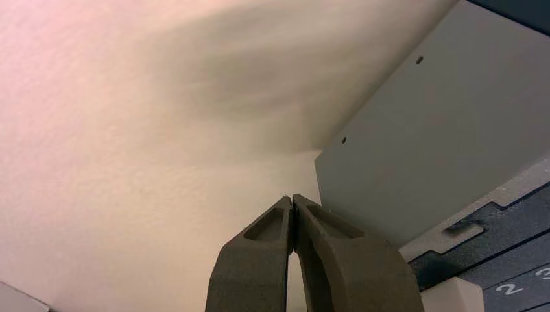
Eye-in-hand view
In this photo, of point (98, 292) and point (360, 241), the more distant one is point (98, 292).
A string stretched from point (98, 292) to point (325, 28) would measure 37.8 cm.
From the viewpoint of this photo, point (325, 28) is 13.0 cm away.
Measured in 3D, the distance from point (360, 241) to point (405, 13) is 10.4 cm.
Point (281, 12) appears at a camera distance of 12.5 cm.
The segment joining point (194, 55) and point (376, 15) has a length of 8.7 cm.
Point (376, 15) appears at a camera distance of 12.6 cm.
